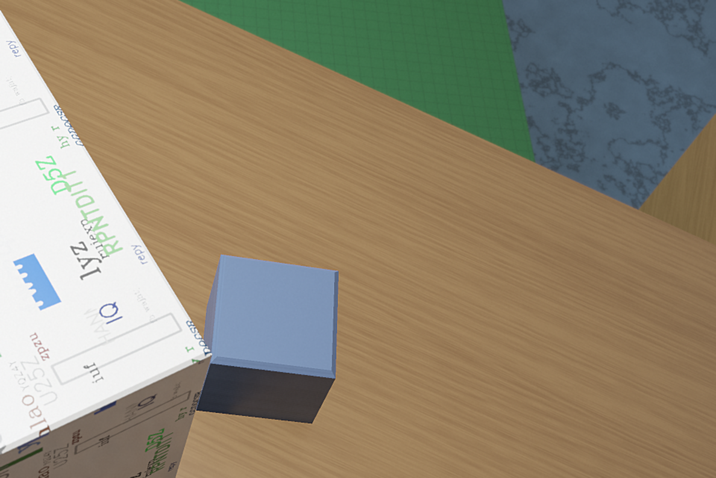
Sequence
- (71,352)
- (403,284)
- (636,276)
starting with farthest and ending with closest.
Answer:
(636,276)
(403,284)
(71,352)

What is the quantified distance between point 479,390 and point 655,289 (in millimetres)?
72

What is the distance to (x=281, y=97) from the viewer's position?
35.1 centimetres

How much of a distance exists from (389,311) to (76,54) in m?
0.123

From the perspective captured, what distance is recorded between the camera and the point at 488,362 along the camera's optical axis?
1.044 ft

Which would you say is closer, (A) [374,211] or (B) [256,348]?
(B) [256,348]

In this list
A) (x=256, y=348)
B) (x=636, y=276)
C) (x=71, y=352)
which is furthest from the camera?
(x=636, y=276)

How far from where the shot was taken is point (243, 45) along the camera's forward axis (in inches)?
14.13

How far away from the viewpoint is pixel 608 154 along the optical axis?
2105 mm

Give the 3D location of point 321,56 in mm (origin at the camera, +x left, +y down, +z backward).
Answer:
(39, -194, -1206)

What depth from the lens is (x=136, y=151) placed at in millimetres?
327

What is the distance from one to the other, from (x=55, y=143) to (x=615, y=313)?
0.181 metres

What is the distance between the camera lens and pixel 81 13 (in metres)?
0.350

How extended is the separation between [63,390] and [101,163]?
0.429 feet

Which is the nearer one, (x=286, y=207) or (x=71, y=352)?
(x=71, y=352)

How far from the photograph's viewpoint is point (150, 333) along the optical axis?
21.3cm

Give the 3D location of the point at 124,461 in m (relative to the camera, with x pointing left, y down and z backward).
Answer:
(0.049, 0.047, -0.236)

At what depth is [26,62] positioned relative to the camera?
239 mm

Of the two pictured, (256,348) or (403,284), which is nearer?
(256,348)

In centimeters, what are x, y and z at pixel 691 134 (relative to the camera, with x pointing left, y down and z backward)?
(-64.5, -20.1, -218.5)

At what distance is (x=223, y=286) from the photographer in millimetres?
276

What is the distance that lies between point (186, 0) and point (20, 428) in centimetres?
105.2

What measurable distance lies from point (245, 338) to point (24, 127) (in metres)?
0.073
